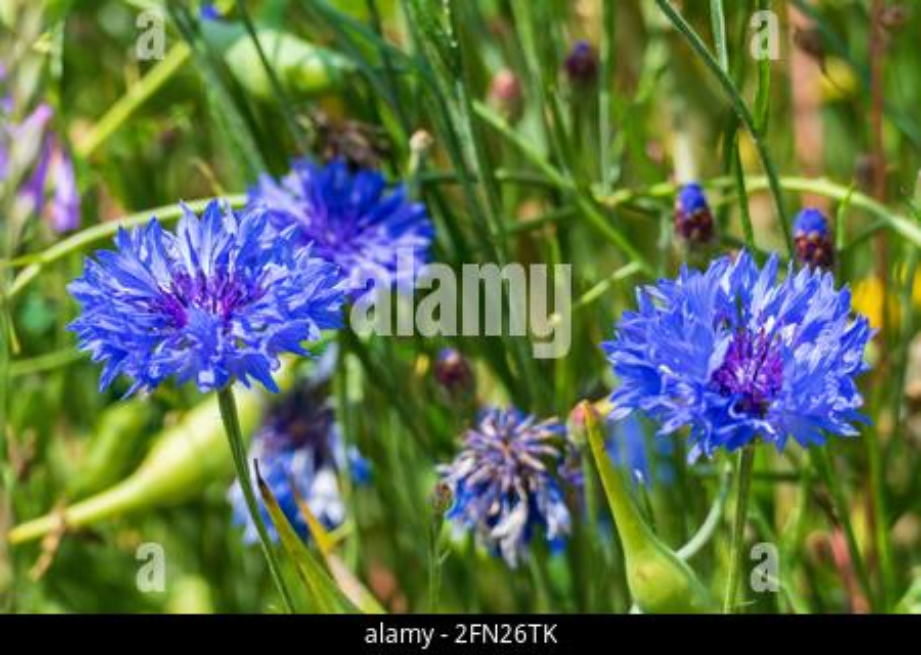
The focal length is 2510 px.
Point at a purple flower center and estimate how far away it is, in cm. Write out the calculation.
Location: (207, 295)
Edges: (160, 303), (262, 291)
Apparent span = √((262 - 160)² + (303 - 291)²) = 103 px
Real span ≈ 1.7 cm
Distance = focal length · real span / apparent span = 2510 · 1.7 / 103 = 41.4 cm
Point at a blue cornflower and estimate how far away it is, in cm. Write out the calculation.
Location: (203, 301)
Edges: (70, 324), (342, 287)
Apparent span = √((342 - 70)² + (324 - 287)²) = 275 px
Real span ≈ 4.5 cm
Distance = focal length · real span / apparent span = 2510 · 4.5 / 275 = 41.1 cm
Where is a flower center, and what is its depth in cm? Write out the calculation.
Location: (752, 371)
Edges: (748, 412), (760, 330)
Apparent span = √((760 - 748)² + (412 - 330)²) = 83 px
Real span ≈ 1.3 cm
Distance = focal length · real span / apparent span = 2510 · 1.3 / 83 = 39.3 cm
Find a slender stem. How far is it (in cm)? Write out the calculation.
Location: (248, 490)
Edges: (222, 389), (287, 610)
Apparent span = √((287 - 222)² + (610 - 389)²) = 230 px
Real span ≈ 3.7 cm
Distance = focal length · real span / apparent span = 2510 · 3.7 / 230 = 40.4 cm
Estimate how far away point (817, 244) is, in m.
0.47
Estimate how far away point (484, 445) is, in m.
0.49
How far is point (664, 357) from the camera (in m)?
0.40
